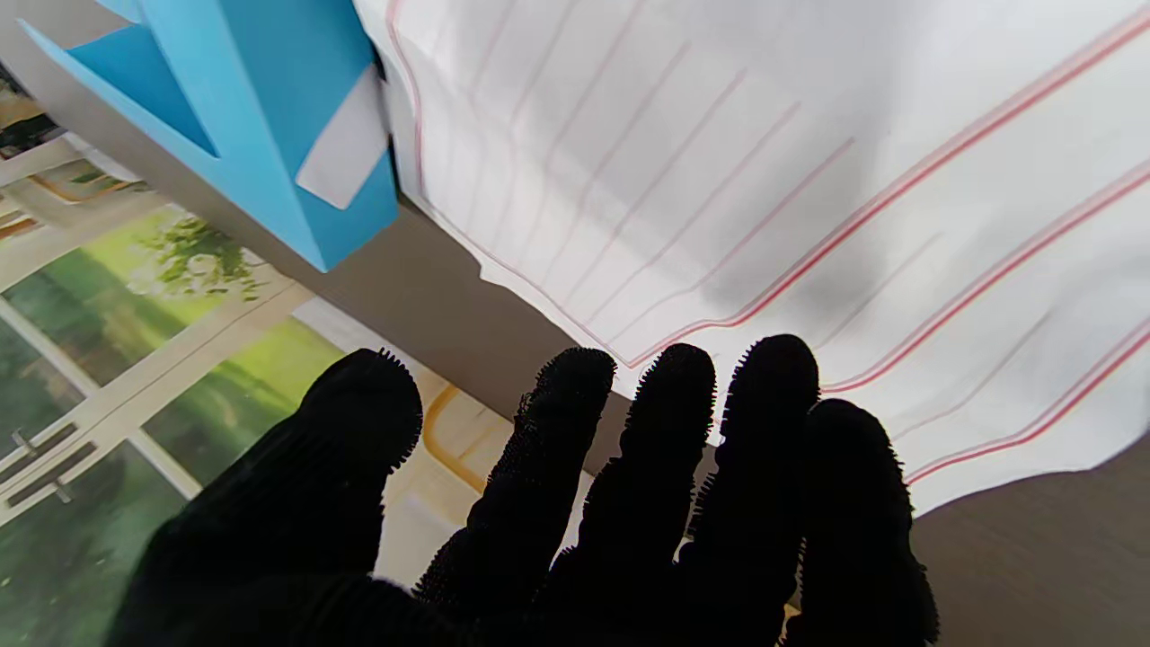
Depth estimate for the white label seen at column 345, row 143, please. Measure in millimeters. 218
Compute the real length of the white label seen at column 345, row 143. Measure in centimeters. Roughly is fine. 5
